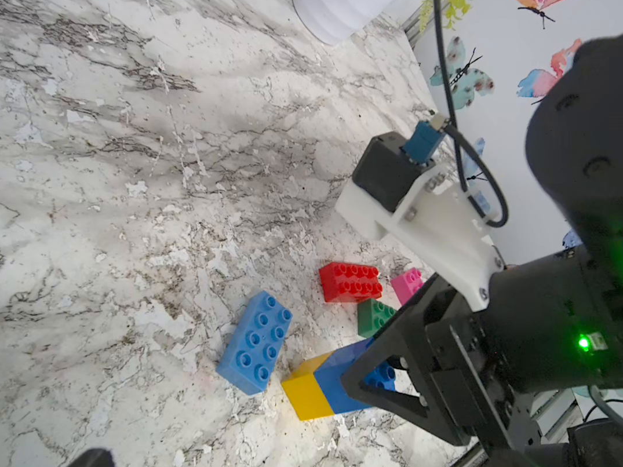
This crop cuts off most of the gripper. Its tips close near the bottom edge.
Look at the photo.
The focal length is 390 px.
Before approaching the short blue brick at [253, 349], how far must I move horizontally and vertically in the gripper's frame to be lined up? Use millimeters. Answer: Move the gripper 31 mm left and 96 mm down.
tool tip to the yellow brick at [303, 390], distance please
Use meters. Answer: Approximately 0.194 m.
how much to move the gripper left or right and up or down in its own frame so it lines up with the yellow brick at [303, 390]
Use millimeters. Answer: The sideways and vertical offset from the gripper's axis to the yellow brick at [303, 390] is 4 mm right and 128 mm down.
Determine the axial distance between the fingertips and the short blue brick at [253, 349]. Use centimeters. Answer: It's 15.0 cm.
